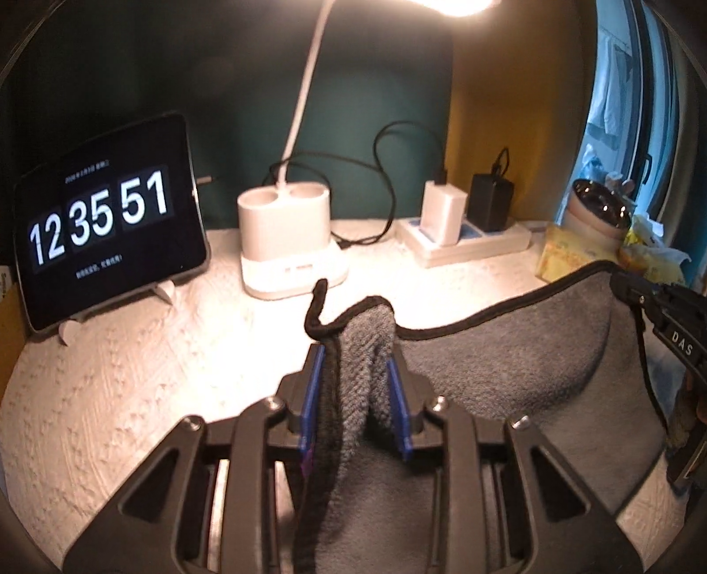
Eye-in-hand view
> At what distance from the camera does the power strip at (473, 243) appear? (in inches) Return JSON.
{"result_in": 11.2}
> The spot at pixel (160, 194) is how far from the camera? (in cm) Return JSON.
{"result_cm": 20.5}
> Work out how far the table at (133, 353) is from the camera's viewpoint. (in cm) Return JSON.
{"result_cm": 16.3}
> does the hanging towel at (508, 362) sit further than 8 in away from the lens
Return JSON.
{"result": false}
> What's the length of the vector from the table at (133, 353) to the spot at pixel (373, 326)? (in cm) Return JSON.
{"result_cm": 19.8}
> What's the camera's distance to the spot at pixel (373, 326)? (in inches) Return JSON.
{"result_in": 4.6}
